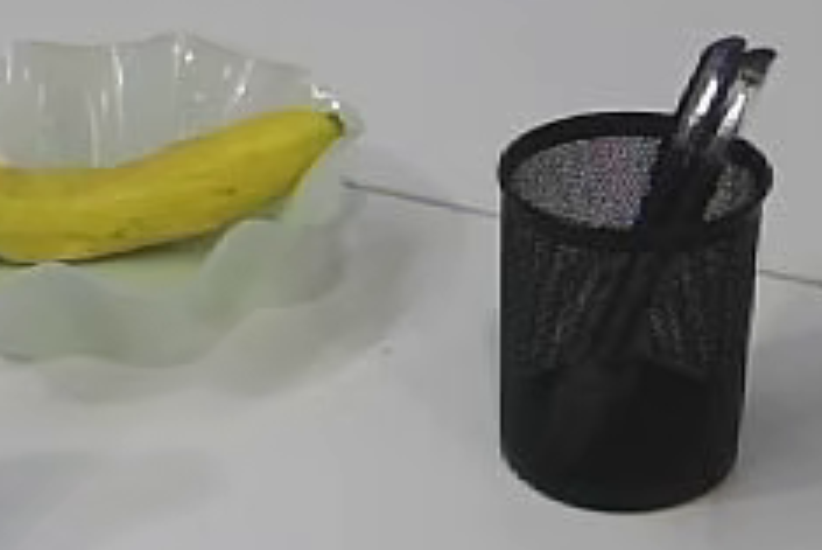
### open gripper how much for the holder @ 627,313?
about 3.0 in

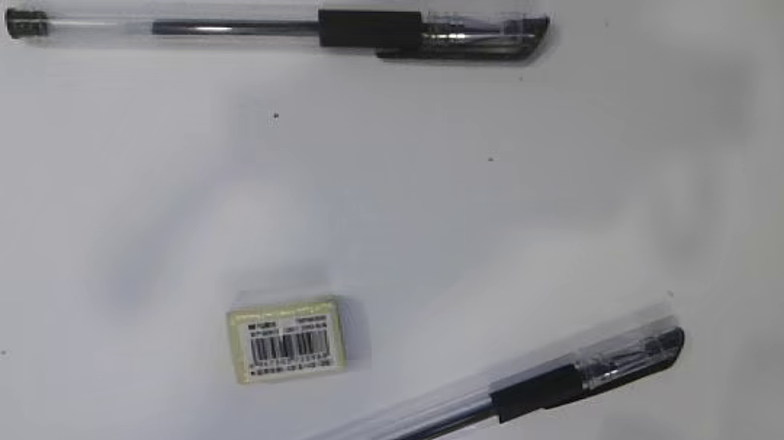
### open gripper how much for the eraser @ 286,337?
about 0.9 in

